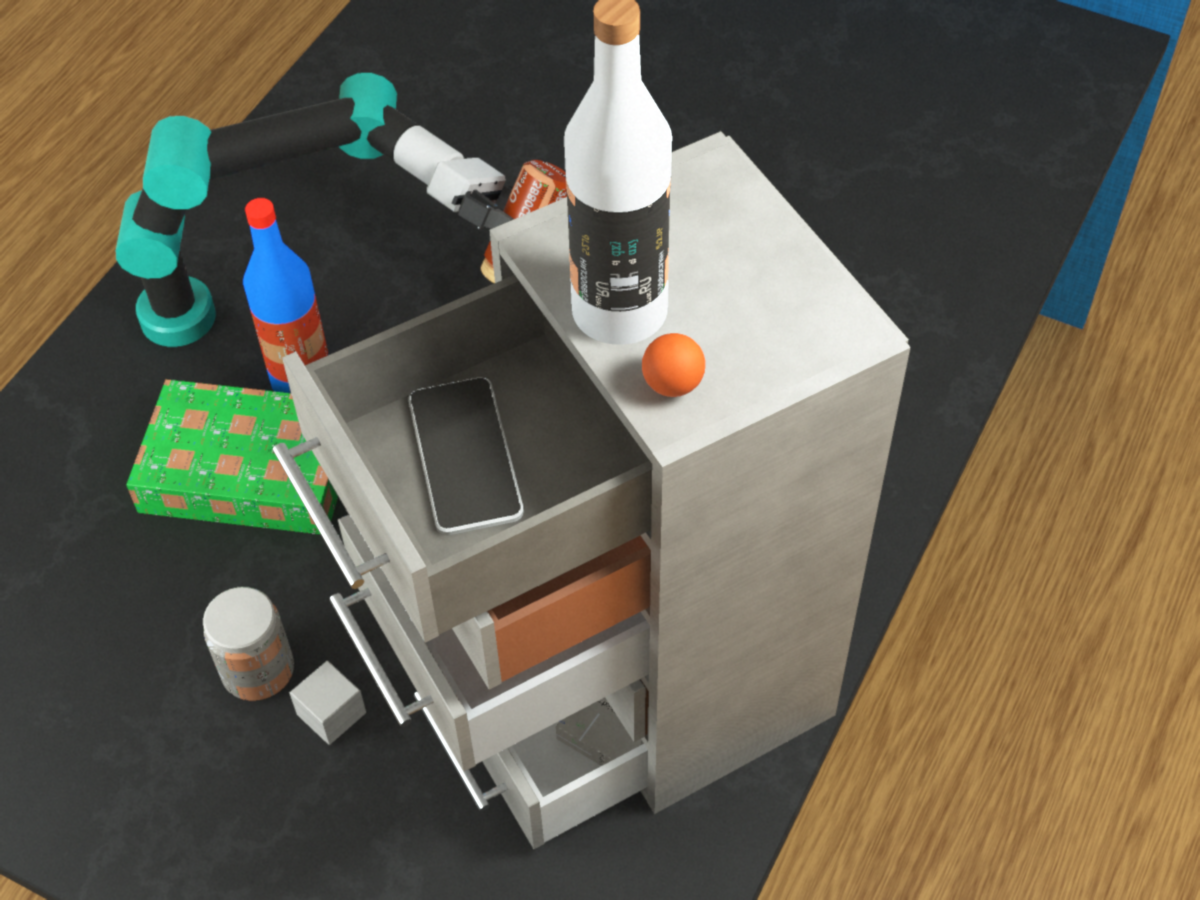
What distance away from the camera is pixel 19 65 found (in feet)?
11.309

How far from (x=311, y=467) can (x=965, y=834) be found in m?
1.108

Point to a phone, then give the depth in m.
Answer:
[465, 456], 1.444 m

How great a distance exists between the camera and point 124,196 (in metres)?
3.234

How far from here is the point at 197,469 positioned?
1.999m

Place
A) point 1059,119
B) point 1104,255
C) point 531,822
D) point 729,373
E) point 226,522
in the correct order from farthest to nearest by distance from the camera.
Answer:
point 1104,255
point 1059,119
point 226,522
point 531,822
point 729,373

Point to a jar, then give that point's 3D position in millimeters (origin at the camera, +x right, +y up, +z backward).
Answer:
(248,643), at (-362, -199, -1799)

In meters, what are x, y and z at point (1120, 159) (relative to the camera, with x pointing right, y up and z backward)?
(0.804, 0.449, -2.696)

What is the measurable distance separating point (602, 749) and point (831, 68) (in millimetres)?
1121

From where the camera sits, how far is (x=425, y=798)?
182.0 cm

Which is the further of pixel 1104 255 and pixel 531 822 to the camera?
pixel 1104 255

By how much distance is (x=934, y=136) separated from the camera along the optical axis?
2.375 metres

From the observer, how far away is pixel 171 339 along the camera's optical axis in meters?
2.165

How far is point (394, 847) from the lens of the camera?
1.789 meters

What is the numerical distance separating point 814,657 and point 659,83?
1.027m

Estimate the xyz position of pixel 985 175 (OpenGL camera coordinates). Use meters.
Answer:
(0.515, 0.367, -2.331)

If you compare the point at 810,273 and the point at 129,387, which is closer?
the point at 810,273

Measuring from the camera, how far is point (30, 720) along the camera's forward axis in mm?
1881

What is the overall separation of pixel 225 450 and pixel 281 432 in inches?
2.64
